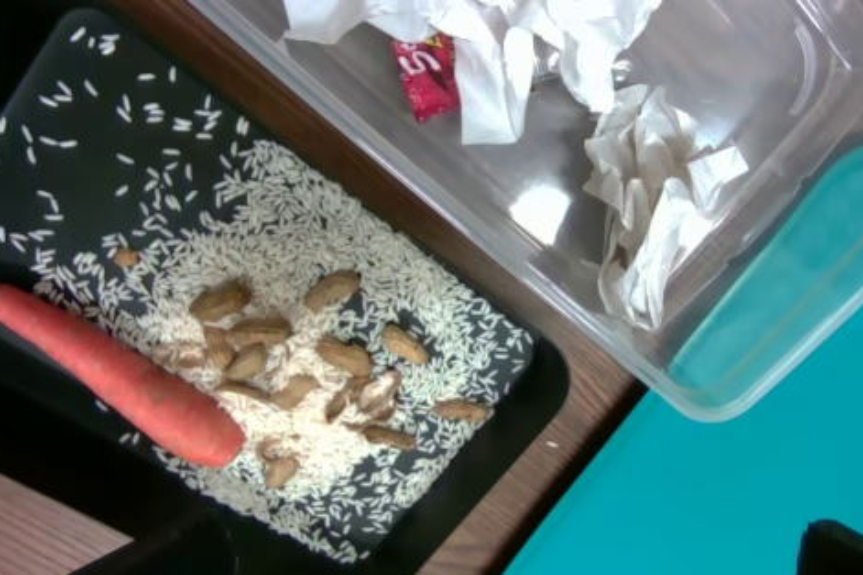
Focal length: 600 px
Prompt: Is the black tray @ x=39, y=149 higher or lower than the gripper's aim point in the wrist camera, and by what distance?
Response: 3.2 centimetres up

Prompt: In the gripper frame, where vertically is the crumpled napkins @ x=664, y=165 compared with the gripper's line of pointing?
Response: 2.8 centimetres up

Prompt: State the lateral offset of the carrot @ x=103, y=374 with respect to the gripper tips.
Response: 18.1 centimetres to the left

Prompt: Along the approach axis only, how far from the fingertips to the carrot @ x=103, y=374?
Response: 15.4 centimetres

Prompt: For alignment with the black tray @ x=39, y=149, what lateral step should the arm take?
Response: 20.0 centimetres to the left

Prompt: what's the forward distance to the crumpled napkins @ x=664, y=165 from the fingertips along the gripper's pointing direction
Response: 16.7 centimetres

Prompt: how much to nudge the hand left or right for the crumpled napkins @ x=664, y=165
Response: 5.8 centimetres to the right

